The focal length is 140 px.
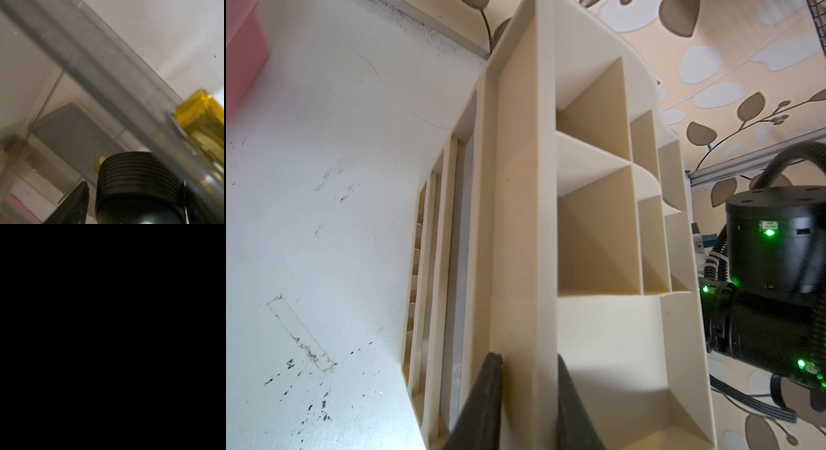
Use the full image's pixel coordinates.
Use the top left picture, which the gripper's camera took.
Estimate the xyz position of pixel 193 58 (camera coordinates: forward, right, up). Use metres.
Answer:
(0.133, 0.086, 0.052)

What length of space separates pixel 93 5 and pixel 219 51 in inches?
5.50

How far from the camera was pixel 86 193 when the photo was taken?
85mm

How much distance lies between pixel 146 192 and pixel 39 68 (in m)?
0.206

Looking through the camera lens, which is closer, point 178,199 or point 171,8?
point 178,199

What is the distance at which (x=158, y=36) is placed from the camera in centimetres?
13.9

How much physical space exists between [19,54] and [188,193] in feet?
0.820

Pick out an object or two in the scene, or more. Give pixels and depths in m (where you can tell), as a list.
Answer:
- drawer [71, 54]
- black mouse [137, 195]: 0.069 m

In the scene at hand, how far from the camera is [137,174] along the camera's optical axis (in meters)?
0.075

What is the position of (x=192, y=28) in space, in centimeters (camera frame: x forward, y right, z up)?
(12.4, 7.9, 7.7)

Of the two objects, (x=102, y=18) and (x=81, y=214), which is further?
(x=102, y=18)

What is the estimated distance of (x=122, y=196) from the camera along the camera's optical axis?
0.236ft

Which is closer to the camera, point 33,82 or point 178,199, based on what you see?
point 178,199

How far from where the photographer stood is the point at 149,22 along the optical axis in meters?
0.138

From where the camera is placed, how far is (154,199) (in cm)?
6.7

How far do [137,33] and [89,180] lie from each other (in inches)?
9.06

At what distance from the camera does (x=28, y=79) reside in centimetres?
22.5

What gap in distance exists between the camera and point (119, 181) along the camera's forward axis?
0.251 ft
